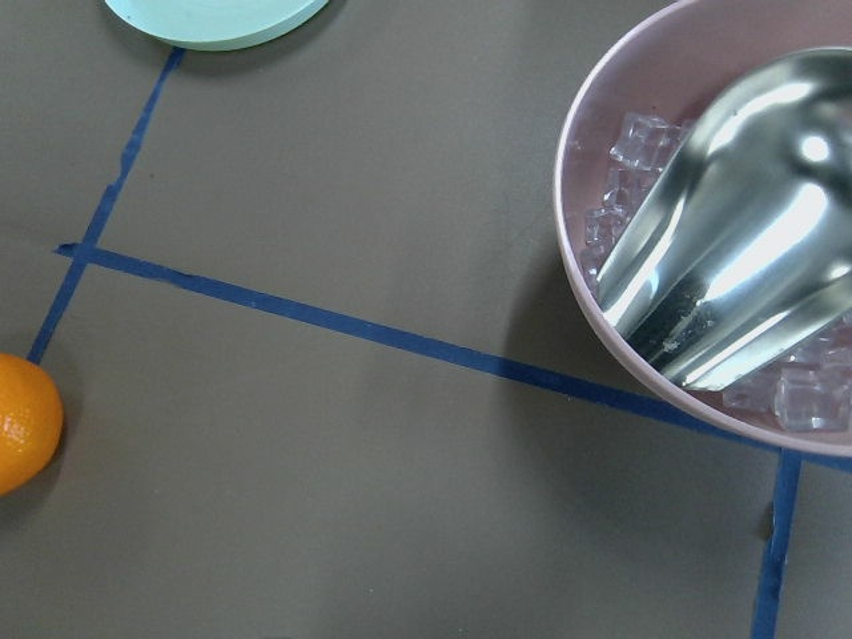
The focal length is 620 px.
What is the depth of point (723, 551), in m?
0.294
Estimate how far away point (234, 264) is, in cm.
35.8
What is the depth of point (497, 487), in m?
0.312
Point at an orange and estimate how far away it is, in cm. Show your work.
Location: (31, 405)
Endpoints: (31, 364), (31, 477)
Apparent span = 477 - 364 = 113 px
Real span ~ 5.9 cm
Distance from the camera = focal length * real span / apparent span = 620 * 5.9 / 113 = 32.4 cm
